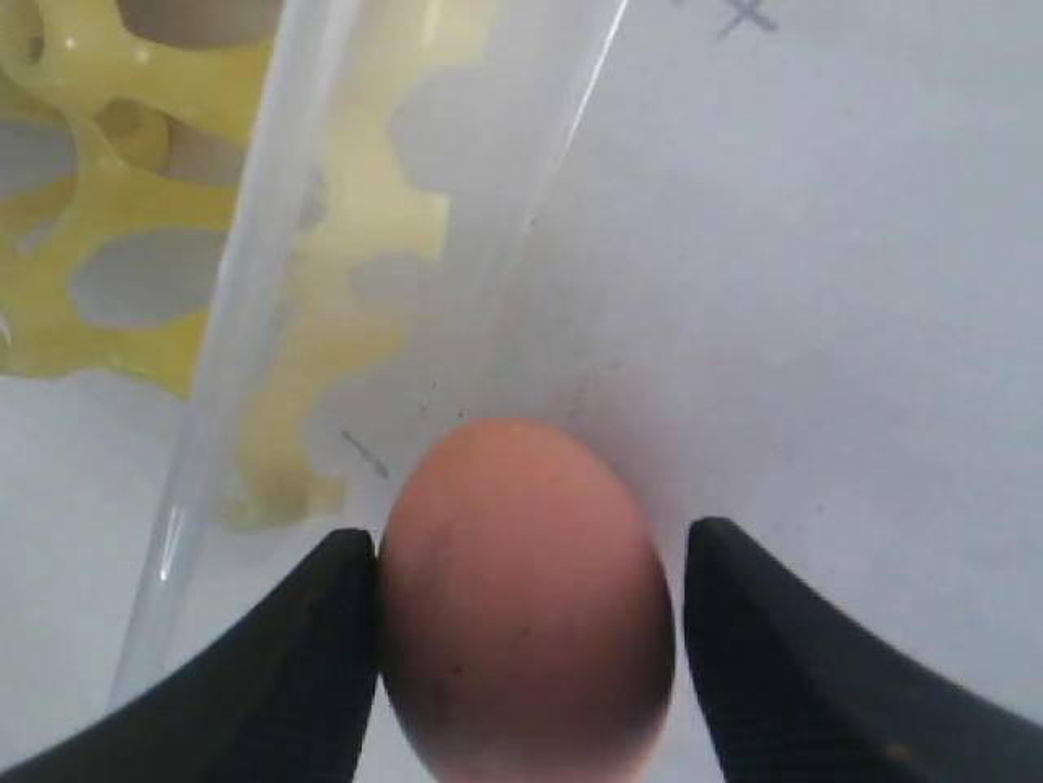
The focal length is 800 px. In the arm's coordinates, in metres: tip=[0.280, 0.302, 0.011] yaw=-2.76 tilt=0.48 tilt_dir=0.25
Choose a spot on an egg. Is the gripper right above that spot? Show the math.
Egg: at (525, 596)
Going straight down, the gripper lands at: (529, 584)
Error right in the image ≈ 0.007 m
Error up in the image ≈ 0.010 m
Image right, in the arm's axes = (cos(yaw), sin(yaw)) = (cos(-2.76), sin(-2.76)) = (-0.928, -0.372)
Image up, in the arm's axes = (-sin(yaw), cos(yaw)) = (0.372, -0.928)
Move = error right × image right + error up × image up = 0.007 × (-0.928, -0.372) + 0.010 × (0.372, -0.928) = (-0.003, -0.012) m
Target = tip + move = (0.280, 0.302) + (-0.003, -0.012) = (0.277, 0.290) m
Distance to move = √((-0.003)² + (-0.012)²) = 0.012 m
Lined up (within 0.02 m)? 0.012 < 0.02, so yes
